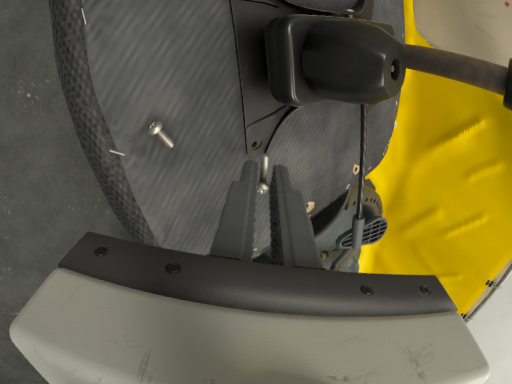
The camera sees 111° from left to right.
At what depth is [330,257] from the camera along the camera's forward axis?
1.988ft

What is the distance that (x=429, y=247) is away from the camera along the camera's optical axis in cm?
58.1

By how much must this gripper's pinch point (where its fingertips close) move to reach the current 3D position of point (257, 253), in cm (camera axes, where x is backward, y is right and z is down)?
(-10.5, -0.5, 8.6)

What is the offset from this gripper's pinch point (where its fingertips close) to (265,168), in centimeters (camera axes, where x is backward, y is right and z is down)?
(-0.9, 0.1, -0.7)

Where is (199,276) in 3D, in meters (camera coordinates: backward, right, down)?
(-0.070, -0.016, 0.023)

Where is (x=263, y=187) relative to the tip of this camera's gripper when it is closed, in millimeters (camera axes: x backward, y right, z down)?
(5, -1, 8)

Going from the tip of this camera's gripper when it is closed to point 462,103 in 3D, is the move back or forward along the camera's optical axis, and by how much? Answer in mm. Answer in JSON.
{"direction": "forward", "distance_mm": 160}

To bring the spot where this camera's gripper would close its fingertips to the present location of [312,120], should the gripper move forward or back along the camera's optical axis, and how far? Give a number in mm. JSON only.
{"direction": "forward", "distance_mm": 71}

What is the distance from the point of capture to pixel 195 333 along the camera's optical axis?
5.2cm

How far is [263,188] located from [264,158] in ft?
0.103

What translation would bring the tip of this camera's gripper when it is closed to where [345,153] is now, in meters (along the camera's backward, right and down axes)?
(-0.141, 0.117, -0.041)

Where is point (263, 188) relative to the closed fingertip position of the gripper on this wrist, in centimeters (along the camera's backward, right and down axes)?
(0.4, -0.1, 0.9)

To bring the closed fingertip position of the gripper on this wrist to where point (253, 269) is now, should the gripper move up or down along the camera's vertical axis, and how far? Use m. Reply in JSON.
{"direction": "down", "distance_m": 0.035}

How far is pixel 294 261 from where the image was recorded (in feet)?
0.322

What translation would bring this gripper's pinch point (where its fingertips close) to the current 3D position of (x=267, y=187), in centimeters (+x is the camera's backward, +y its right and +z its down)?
(0.4, 0.2, 0.8)

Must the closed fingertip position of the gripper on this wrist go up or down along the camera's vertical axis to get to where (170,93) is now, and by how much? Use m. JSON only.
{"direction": "up", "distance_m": 0.059}

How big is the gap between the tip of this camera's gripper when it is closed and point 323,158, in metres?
0.140

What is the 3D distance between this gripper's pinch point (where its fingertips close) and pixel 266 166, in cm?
1.4
